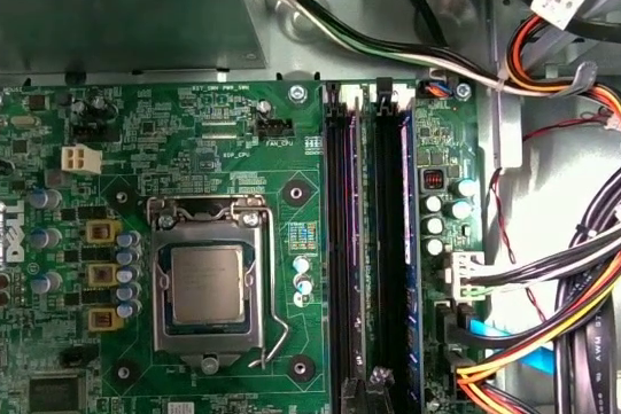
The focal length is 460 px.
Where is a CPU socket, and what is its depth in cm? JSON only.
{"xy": [209, 255], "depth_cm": 19.0}
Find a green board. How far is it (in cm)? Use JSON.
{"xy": [186, 140], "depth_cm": 19.8}
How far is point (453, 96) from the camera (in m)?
0.200
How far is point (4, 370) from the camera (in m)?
0.192
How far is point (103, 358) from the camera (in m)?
0.193
